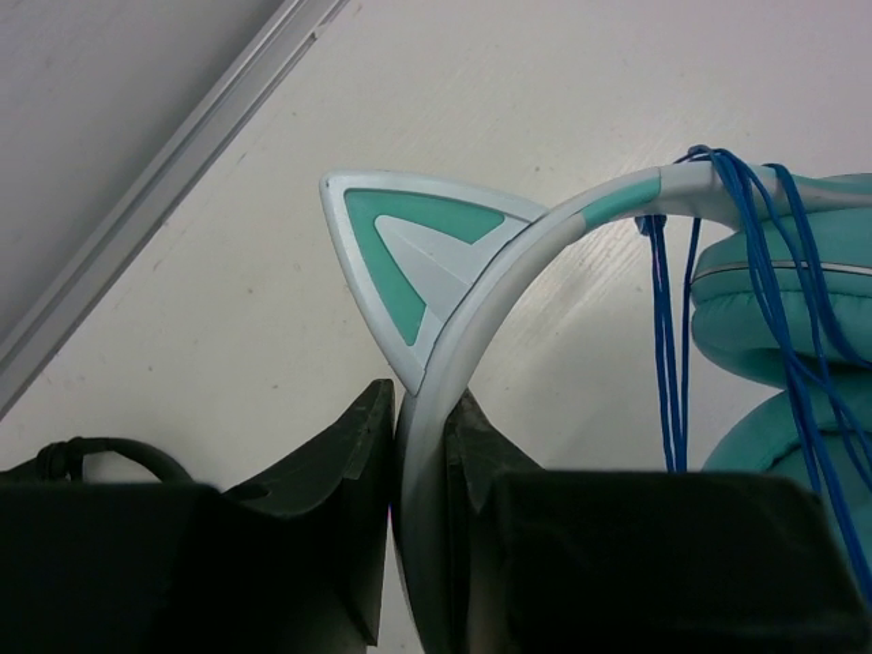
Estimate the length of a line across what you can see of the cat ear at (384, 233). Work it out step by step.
Physical size ~ 4.0 cm
Edge pixels: (321, 188), (466, 292)
Apparent size = sqrt((466 - 321)**2 + (292 - 188)**2) = 178 px
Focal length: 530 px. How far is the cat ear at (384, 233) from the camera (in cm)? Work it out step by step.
Distance = focal length * physical size / apparent size = 530 * 4.0 / 178 = 11.9 cm
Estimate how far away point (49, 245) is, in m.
0.460
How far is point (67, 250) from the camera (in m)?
0.471
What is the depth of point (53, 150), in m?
0.409
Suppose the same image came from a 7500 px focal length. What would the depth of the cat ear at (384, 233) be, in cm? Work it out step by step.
Distance = focal length * physical size / apparent size = 7500 * 4.0 / 178 = 168.5 cm
